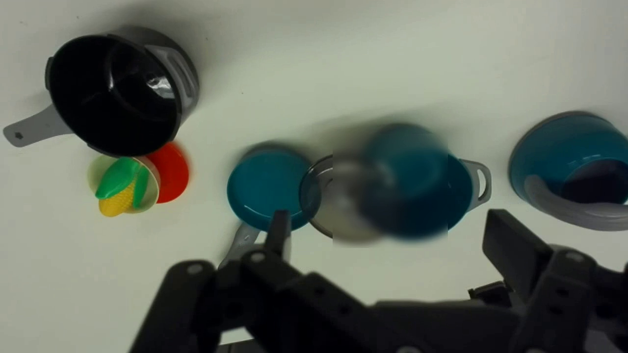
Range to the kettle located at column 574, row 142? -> 38.2 centimetres
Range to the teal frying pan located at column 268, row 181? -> 44.9 centimetres
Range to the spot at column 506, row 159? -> 43.9 centimetres
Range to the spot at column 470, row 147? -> 43.2 centimetres
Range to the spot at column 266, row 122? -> 41.5 centimetres
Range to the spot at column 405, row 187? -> 36.0 centimetres
